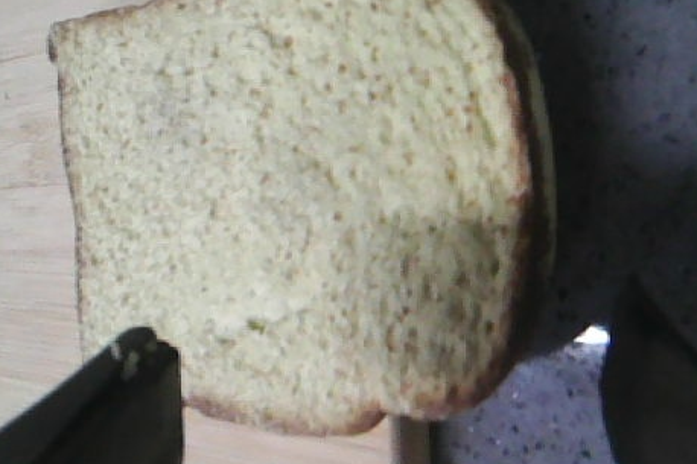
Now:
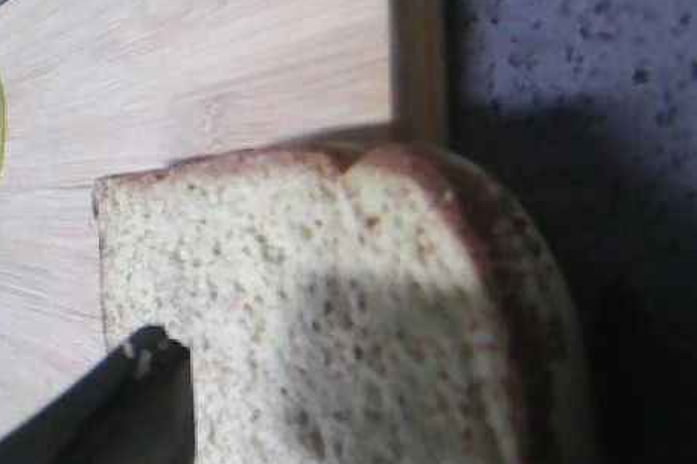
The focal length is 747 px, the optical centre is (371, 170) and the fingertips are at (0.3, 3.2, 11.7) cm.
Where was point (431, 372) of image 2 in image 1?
[438, 91]
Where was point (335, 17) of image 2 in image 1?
out of view
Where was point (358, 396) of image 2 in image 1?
[373, 128]
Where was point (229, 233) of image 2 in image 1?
[230, 35]
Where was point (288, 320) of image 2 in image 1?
[299, 90]
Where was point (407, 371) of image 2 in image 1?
[416, 97]
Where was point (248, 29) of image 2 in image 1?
out of view
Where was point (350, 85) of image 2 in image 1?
out of view
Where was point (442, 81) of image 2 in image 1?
out of view
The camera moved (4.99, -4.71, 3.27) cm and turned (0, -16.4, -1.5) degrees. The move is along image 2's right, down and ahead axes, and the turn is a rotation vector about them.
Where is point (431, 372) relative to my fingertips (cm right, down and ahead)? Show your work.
Same point in image 1: (438, 91)
Lens distortion: small
Without the rotation = (438, 91) rotated by (0, 16.4, 1.5) degrees = (668, 90)
Disparity in y = 90 − 372 = -282 px
Pixels from centre = 90 − 170 = -80 px
Depth = (focal length × move down − pixels from centre × move ahead) / disparity = (747 × (-4.71) − (-80) × 3.27) / (-282) = (-3518.37 − (-261.6)) / (-282) = -3256.77 / (-282) = 11.5 cm
Right of the camera = (x − centre x) × depth / focal length = (431 − 371) × 11.5 / 747 = 0.9 cm
Down from the camera = (y − centre y) × depth / focal length = (372 − 170) × 11.5 / 747 = 3.1 cm
Offset = (right, down, depth) − fingertips = (0.9, 3.1, 11.5) − (0.3, 3.2, 11.7) = (0.6, -0.1, -0.2) cm
Between the fingers? yes
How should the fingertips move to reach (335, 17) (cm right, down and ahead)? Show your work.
Same point in image 1: out of view, so can't triangulate
Depth ≈ 15.8 cm
Right of the camera = (x − centre x) × depth / focal length = (335 − 371) × 15.8 / 747 = -0.8 cm
Down from the camera = (y − centre y) × depth / focal length = (17 − 170) × 15.8 / 747 = -3.2 cm
Offset = (right, down, depth) − fingertips = (-0.8, -3.2, 15.8) − (0.3, 3.2, 11.7) = (-1.1, -6.4, 4.1) cm
Between the fingers? no
